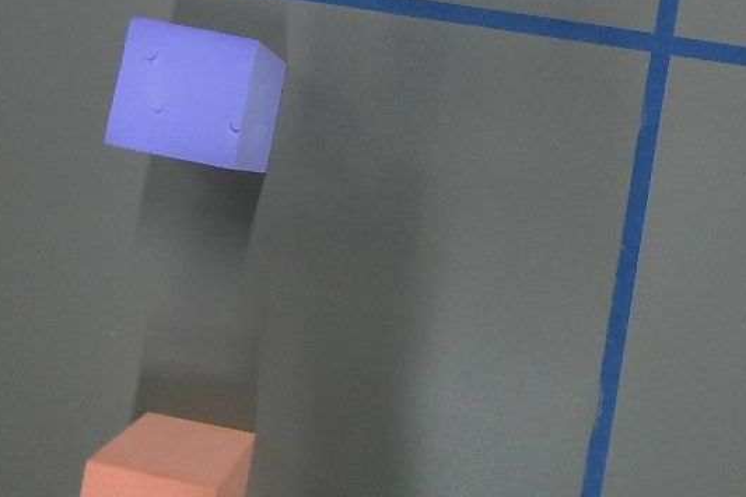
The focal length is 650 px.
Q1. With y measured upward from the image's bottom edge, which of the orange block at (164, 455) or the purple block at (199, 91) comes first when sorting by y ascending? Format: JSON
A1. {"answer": "the orange block"}

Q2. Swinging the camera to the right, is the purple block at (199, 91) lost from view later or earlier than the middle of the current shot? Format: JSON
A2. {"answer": "earlier"}

